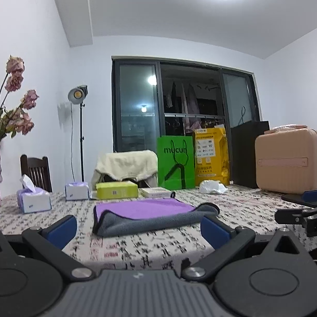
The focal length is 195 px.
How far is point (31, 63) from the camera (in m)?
1.11
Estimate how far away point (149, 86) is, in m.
2.49
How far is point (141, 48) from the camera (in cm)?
236.4
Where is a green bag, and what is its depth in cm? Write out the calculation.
Location: (175, 161)
Edges: (158, 163), (194, 162)
Span in pixels = √((194 - 158)² + (163 - 162)²) = 36 px
Actual span ≈ 18.4 cm
Distance = focal length · actual span / span in pixels = 195 · 18.4 / 36 = 99.7 cm
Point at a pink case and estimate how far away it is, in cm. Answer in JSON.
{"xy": [290, 164], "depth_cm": 53.1}
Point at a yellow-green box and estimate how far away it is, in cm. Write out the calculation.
Location: (116, 191)
Edges: (96, 191), (137, 189)
Span in pixels = √((137 - 96)² + (191 - 189)²) = 41 px
Actual span ≈ 16.9 cm
Distance = focal length · actual span / span in pixels = 195 · 16.9 / 41 = 80.4 cm
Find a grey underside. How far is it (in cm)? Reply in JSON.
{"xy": [151, 225], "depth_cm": 38.9}
